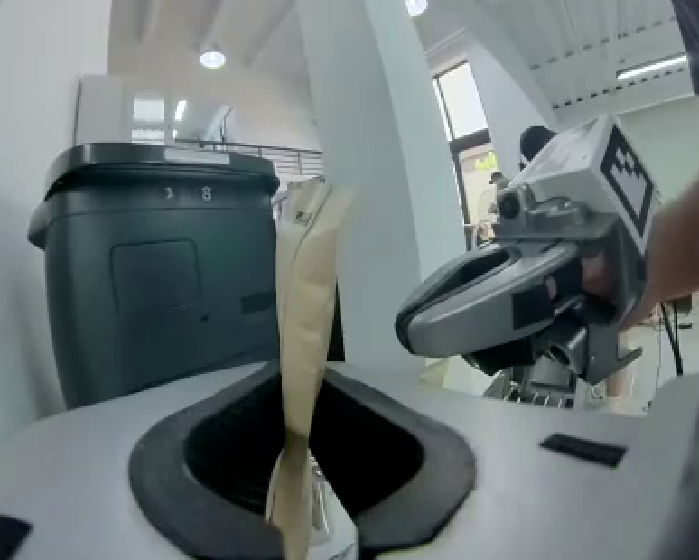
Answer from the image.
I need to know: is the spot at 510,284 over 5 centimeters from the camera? yep
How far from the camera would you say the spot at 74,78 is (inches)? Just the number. 26.5
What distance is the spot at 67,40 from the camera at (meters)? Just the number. 0.453
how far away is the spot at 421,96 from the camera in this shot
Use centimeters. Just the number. 52.6
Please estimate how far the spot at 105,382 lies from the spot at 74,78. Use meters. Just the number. 1.521
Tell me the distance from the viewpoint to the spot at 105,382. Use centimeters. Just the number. 35.3
